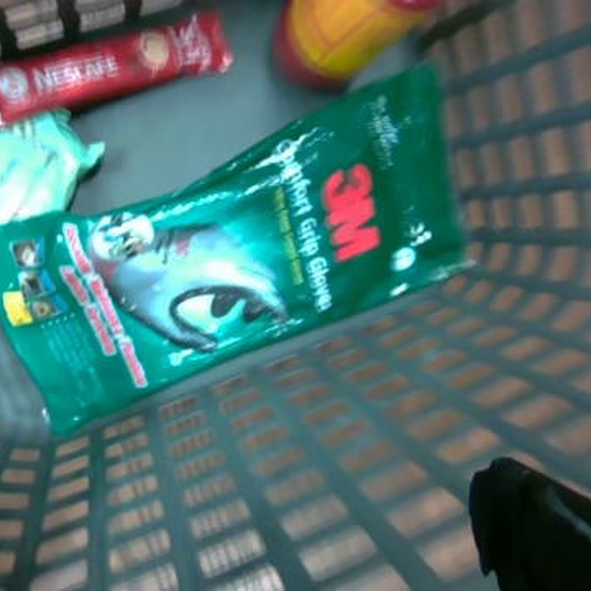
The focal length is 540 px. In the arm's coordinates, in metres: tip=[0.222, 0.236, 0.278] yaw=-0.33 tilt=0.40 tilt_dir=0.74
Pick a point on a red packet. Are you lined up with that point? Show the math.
Red packet: at (100, 71)
Going straight down, the gripper lands at: (149, 314)
Gap right in the picture: about -0.027 m
Gap up in the picture: about 0.137 m
Picture right, in the arm's axes = (cos(yaw), sin(yaw)) = (cos(-0.33), sin(-0.33)) = (0.946, -0.324)
Picture up, in the arm's axes = (-sin(yaw), cos(yaw)) = (0.324, 0.946)
Move = gap right * picture right + gap up * picture up = -0.027 * (0.946, -0.324) + 0.137 * (0.324, 0.946) = (0.019, 0.138) m
Goal = tip + move = (0.222, 0.236) + (0.019, 0.138) = (0.241, 0.374) m
Length of the move = sqrt(0.019^2 + 0.138^2) = 0.139 m
Lined up (within 0.02 m)? 0.139 >= 0.02, so no
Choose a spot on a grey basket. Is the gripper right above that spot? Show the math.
Grey basket: at (276, 478)
Going straight down, the gripper lands at: (149, 314)
Gap right in the picture: about 0.051 m
Gap up in the picture: about -0.064 m
Picture right, in the arm's axes = (cos(yaw), sin(yaw)) = (cos(-0.33), sin(-0.33)) = (0.946, -0.324)
Picture up, in the arm's axes = (-sin(yaw), cos(yaw)) = (0.324, 0.946)
Move = gap right * picture right + gap up * picture up = 0.051 * (0.946, -0.324) + (-0.064) * (0.324, 0.946) = (0.028, -0.077) m
Goal = tip + move = (0.222, 0.236) + (0.028, -0.077) = (0.250, 0.159) m
Length of the move = sqrt(0.028^2 + (-0.077)^2) = 0.082 m
Lined up (within 0.02 m)? 0.082 >= 0.02, so no
